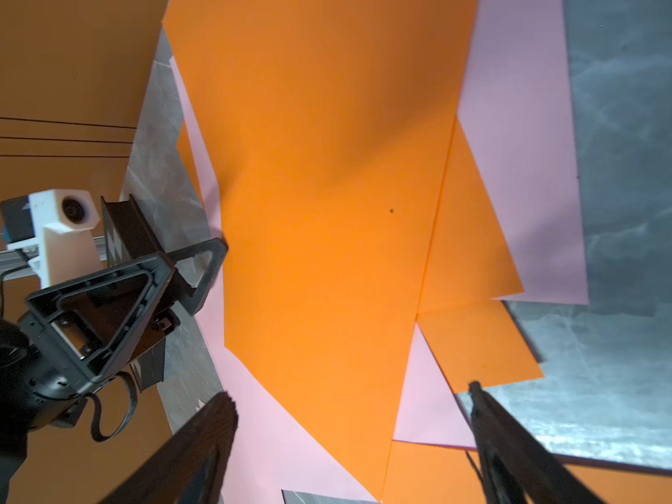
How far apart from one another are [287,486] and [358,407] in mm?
175

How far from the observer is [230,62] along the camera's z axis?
22.2 centimetres

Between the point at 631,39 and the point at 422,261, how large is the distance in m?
0.102

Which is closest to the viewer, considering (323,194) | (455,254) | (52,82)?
(455,254)

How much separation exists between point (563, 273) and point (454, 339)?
57mm

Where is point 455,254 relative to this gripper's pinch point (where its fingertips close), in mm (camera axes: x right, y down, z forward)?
(51, -48, 35)

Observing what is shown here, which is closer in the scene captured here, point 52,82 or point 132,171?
point 52,82

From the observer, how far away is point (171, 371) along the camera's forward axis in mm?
536

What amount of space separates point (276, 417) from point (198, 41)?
331 mm

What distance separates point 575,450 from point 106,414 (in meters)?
0.807

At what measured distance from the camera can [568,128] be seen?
9.4 cm

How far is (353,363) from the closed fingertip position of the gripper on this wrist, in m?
0.102

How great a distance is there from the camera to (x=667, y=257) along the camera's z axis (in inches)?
3.31

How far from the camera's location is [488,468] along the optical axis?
83 millimetres

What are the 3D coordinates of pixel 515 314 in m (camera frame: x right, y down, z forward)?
(0.078, 0.025, 0.118)

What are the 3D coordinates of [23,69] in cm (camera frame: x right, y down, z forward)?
(-31.5, -17.2, 30.1)

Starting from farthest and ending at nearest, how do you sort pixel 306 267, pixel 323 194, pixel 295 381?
pixel 295 381
pixel 306 267
pixel 323 194

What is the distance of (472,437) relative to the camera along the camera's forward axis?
0.144 metres

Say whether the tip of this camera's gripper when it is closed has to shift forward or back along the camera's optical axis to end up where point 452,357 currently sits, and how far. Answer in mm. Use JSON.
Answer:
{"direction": "forward", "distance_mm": 47}

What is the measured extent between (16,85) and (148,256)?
0.950ft

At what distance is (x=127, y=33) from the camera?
0.999ft

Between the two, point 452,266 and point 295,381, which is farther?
point 295,381

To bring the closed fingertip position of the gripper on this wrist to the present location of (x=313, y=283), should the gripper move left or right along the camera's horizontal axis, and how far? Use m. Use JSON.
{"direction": "left", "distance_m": 0.022}

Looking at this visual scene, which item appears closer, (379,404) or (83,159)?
(379,404)

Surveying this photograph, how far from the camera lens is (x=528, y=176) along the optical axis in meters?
0.105

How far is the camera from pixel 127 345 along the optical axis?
0.199m

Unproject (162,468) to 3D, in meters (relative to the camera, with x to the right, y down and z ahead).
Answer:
(-0.039, 0.046, 0.068)
